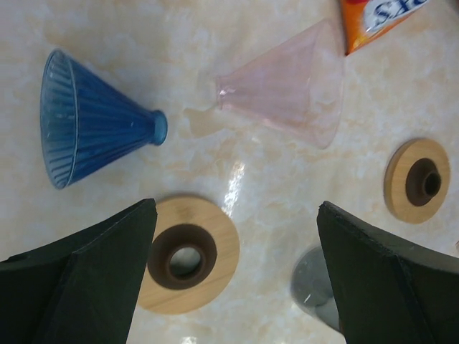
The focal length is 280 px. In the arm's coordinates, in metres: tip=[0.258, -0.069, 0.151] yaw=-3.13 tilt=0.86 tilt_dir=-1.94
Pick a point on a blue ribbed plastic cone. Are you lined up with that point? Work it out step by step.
Blue ribbed plastic cone: pixel (91, 123)
Going straight down, the gripper lands at: (181, 180)
Offset right in the picture: about -0.071 m
Offset up in the picture: about 0.048 m
Picture right, in the arm's axes = (cos(yaw), sin(yaw)) = (cos(-3.13), sin(-3.13)) = (-1.000, -0.012)
Picture up, in the arm's axes = (-sin(yaw), cos(yaw)) = (0.012, -1.000)
Move = offset right * picture right + offset up * picture up = -0.071 * (-1.000, -0.012) + 0.048 * (0.012, -1.000) = (0.072, -0.047) m
New position = tip + move = (0.258, -0.069) + (0.072, -0.047) = (0.330, -0.116) m
Length of the move = sqrt(0.072^2 + (-0.047)^2) = 0.086 m
Lined up (within 0.02 m)? 0.086 >= 0.02, so no
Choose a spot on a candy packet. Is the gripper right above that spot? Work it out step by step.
Candy packet: pixel (367, 18)
Going straight down, the gripper lands at: (181, 180)
Offset right in the picture: about 0.185 m
Offset up in the picture: about 0.165 m
Picture right, in the arm's axes = (cos(yaw), sin(yaw)) = (cos(-3.13), sin(-3.13)) = (-1.000, -0.012)
Picture up, in the arm's axes = (-sin(yaw), cos(yaw)) = (0.012, -1.000)
Move = offset right * picture right + offset up * picture up = 0.185 * (-1.000, -0.012) + 0.165 * (0.012, -1.000) = (-0.183, -0.167) m
New position = tip + move = (0.258, -0.069) + (-0.183, -0.167) = (0.075, -0.236) m
Length of the move = sqrt((-0.183)^2 + (-0.167)^2) = 0.248 m
Lined up (within 0.02 m)? 0.248 >= 0.02, so no
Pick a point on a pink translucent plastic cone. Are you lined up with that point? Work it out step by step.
Pink translucent plastic cone: pixel (290, 87)
Going straight down, the gripper lands at: (181, 180)
Offset right in the picture: about 0.120 m
Offset up in the picture: about 0.097 m
Picture right, in the arm's axes = (cos(yaw), sin(yaw)) = (cos(-3.13), sin(-3.13)) = (-1.000, -0.012)
Picture up, in the arm's axes = (-sin(yaw), cos(yaw)) = (0.012, -1.000)
Move = offset right * picture right + offset up * picture up = 0.120 * (-1.000, -0.012) + 0.097 * (0.012, -1.000) = (-0.119, -0.098) m
New position = tip + move = (0.258, -0.069) + (-0.119, -0.098) = (0.139, -0.167) m
Length of the move = sqrt((-0.119)^2 + (-0.098)^2) = 0.154 m
Lined up (within 0.02 m)? 0.154 >= 0.02, so no
